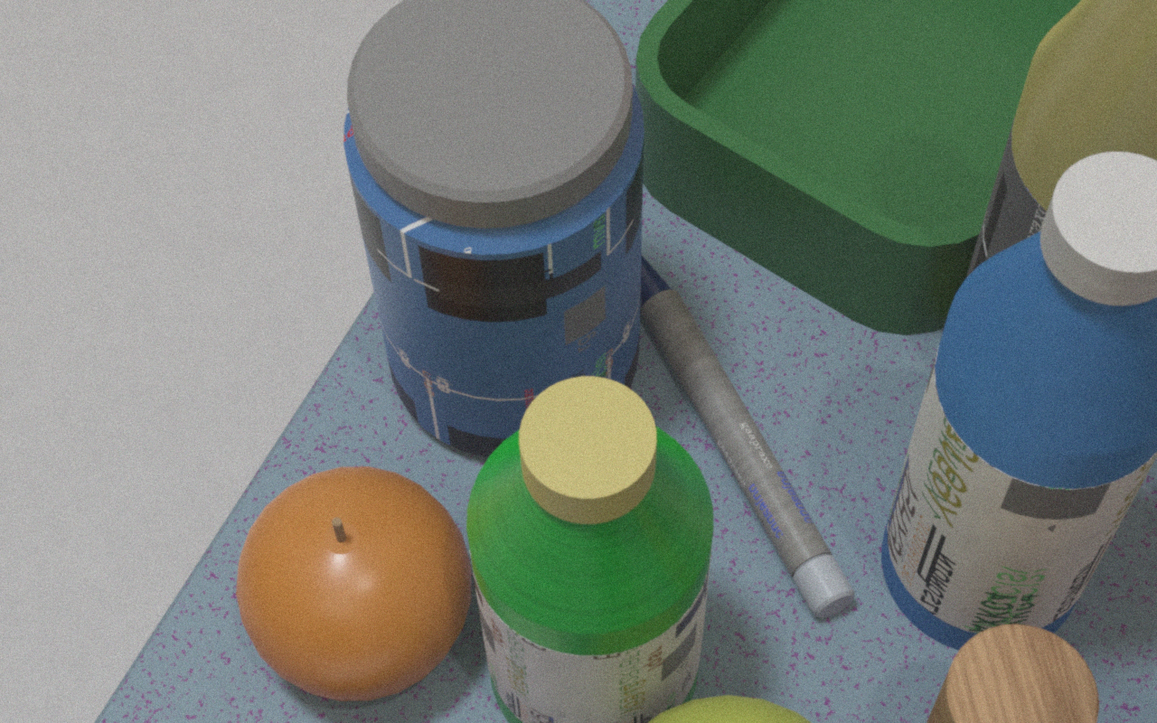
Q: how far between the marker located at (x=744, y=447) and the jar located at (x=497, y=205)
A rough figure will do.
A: 14 cm.
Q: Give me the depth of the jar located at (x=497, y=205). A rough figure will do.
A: 45 cm.
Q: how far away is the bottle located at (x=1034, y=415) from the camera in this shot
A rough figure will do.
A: 43 cm.
